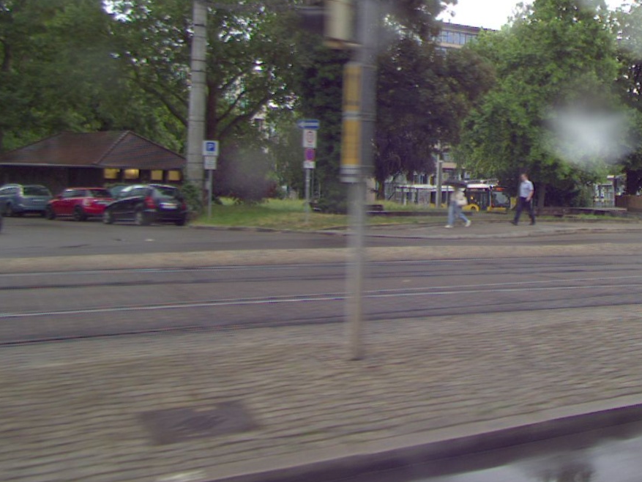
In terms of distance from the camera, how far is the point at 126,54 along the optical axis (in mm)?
35011

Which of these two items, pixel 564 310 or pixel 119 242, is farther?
pixel 119 242

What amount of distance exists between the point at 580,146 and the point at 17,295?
28.6 meters

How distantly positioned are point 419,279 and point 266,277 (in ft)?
6.38

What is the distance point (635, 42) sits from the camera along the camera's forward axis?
4061cm

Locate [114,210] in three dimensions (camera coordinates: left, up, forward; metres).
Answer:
(7.84, 1.20, 30.21)

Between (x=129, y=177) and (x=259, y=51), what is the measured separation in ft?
34.4

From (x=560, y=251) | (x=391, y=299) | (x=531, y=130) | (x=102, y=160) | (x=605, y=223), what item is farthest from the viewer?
(x=102, y=160)

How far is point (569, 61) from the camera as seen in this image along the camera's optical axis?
102 ft

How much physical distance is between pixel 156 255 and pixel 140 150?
92.5 ft

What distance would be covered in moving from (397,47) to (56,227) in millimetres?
13401

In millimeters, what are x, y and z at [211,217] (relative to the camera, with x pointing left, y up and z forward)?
(3536, 776, 25352)

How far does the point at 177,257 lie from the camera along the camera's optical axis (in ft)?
39.9

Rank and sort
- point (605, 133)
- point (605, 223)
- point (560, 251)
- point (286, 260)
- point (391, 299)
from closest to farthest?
point (391, 299), point (286, 260), point (560, 251), point (605, 223), point (605, 133)

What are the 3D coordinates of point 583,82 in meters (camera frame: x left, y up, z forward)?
(-11.51, 6.71, 30.11)

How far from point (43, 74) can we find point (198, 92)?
588 inches

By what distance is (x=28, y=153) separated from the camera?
42214mm

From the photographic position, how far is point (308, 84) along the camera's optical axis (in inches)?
1113

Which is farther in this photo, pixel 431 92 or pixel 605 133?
pixel 605 133

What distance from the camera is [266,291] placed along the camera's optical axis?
8247mm

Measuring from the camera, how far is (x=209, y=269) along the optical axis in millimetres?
10890

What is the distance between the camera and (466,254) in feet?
45.0

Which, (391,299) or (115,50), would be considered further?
(115,50)
